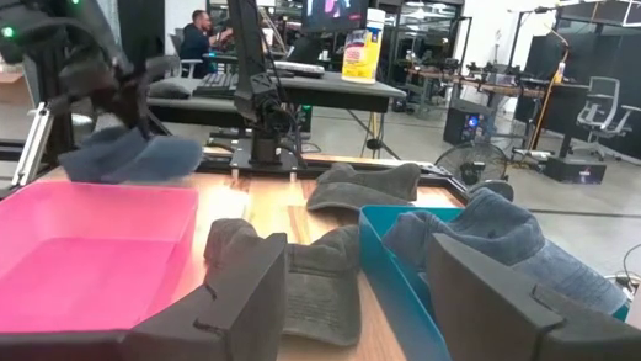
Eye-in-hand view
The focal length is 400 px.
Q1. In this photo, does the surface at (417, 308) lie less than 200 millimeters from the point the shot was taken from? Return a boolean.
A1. False

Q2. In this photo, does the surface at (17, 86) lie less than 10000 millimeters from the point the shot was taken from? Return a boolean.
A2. True

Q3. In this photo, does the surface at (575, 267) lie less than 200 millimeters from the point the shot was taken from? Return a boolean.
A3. False

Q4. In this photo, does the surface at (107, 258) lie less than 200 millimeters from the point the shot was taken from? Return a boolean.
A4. False

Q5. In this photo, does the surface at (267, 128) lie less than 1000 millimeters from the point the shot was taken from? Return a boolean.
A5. True

